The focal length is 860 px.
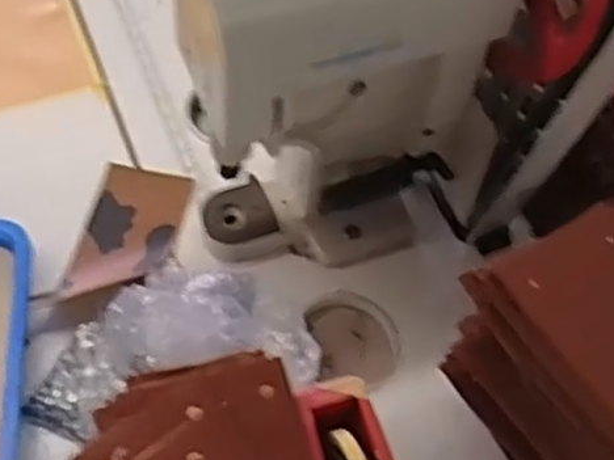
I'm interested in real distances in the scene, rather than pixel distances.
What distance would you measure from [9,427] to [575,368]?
18.14 inches

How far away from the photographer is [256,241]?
0.842 metres

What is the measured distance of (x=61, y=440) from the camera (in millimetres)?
740

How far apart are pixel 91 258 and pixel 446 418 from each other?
0.385m

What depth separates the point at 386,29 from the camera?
0.665 meters

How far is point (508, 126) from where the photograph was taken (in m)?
0.833

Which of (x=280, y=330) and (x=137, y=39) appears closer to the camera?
(x=280, y=330)

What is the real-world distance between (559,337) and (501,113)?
1.080 ft

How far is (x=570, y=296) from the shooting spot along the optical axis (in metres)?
0.582

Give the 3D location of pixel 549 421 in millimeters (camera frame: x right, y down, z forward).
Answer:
(163, 129, 583)

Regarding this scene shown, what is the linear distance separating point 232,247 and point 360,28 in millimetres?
275

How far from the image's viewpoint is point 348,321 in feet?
2.725

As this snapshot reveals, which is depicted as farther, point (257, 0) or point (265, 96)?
point (265, 96)

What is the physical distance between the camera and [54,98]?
929mm

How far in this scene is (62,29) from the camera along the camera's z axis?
0.974 meters

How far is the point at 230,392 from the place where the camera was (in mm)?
646

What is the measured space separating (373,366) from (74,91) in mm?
442

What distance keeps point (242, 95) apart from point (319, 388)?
24.6cm

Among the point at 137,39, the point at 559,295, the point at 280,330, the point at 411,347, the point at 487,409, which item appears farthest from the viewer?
the point at 137,39

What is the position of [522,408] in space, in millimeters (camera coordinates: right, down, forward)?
(150, 124, 602)

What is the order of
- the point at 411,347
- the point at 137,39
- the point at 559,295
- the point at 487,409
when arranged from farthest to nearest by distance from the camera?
the point at 137,39, the point at 411,347, the point at 487,409, the point at 559,295

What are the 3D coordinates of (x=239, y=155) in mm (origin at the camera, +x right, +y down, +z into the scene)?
(-59, -66, 746)

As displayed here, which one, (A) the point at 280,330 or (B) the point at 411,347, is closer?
(A) the point at 280,330
